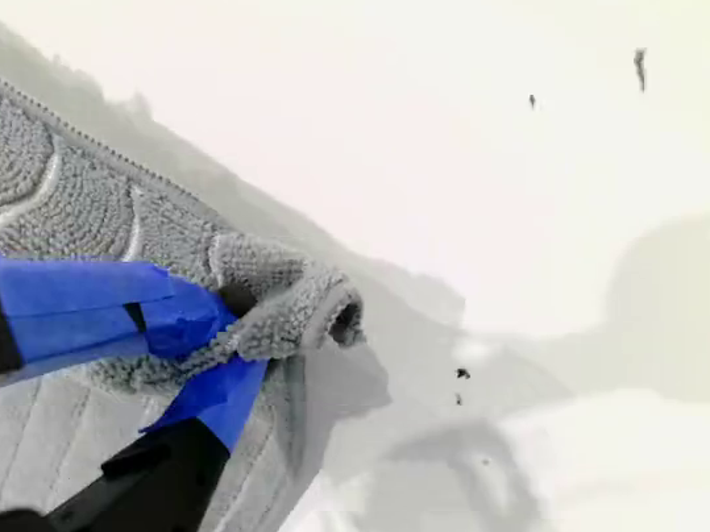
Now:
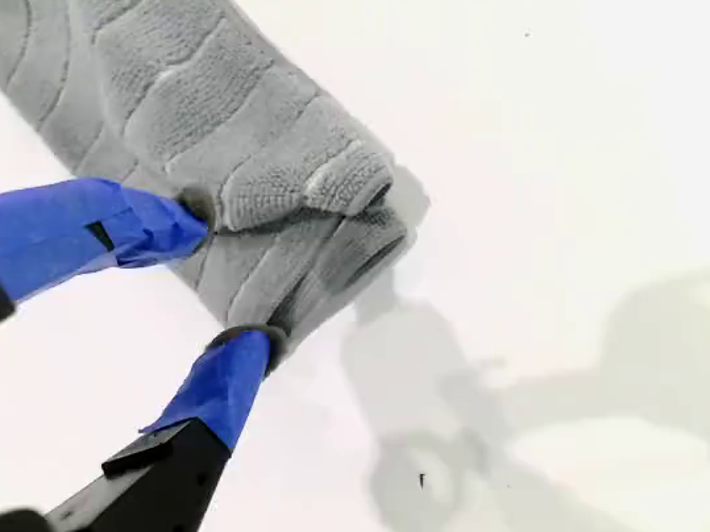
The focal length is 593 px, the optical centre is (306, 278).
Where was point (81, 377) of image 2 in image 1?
out of view
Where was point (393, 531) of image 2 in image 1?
out of view
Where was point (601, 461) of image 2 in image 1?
out of view
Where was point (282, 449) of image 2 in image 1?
out of view
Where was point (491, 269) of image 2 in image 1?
out of view
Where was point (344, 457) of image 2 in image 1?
out of view
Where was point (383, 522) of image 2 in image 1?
out of view
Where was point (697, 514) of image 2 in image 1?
out of view
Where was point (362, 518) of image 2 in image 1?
out of view
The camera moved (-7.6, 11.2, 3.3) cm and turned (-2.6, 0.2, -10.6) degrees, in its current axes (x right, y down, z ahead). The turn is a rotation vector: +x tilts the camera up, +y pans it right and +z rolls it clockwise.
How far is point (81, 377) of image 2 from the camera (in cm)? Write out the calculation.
Same point in image 1: out of view, so can't triangulate
Depth by eye ≈ 27.6 cm
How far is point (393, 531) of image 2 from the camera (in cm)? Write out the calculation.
Same point in image 1: out of view, so can't triangulate
Depth by eye ≈ 22.2 cm
